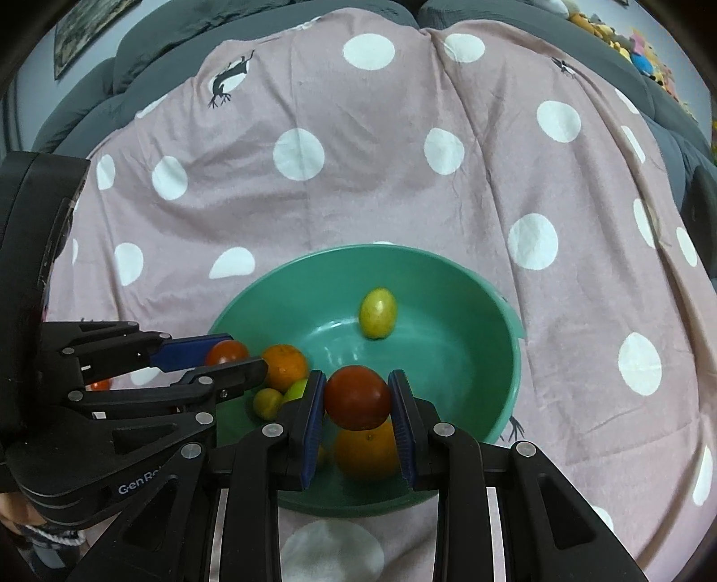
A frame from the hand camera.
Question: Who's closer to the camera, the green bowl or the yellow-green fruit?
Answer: the green bowl

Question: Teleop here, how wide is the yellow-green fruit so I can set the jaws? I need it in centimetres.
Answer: 3.4 cm

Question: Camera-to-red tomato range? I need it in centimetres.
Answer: 10.5 cm

